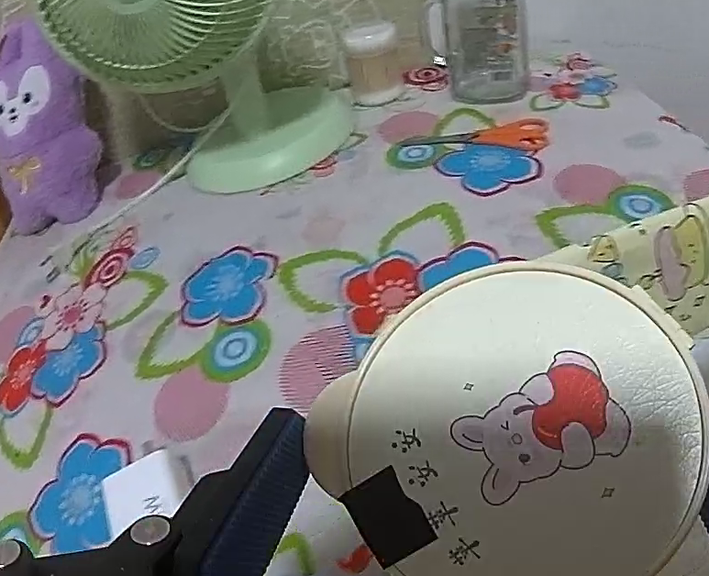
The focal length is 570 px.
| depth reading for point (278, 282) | 38cm |
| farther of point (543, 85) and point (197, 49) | Point (543, 85) |
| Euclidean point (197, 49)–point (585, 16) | 47cm |
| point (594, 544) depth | 9cm |
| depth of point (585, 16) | 58cm |
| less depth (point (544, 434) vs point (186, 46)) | Point (544, 434) |
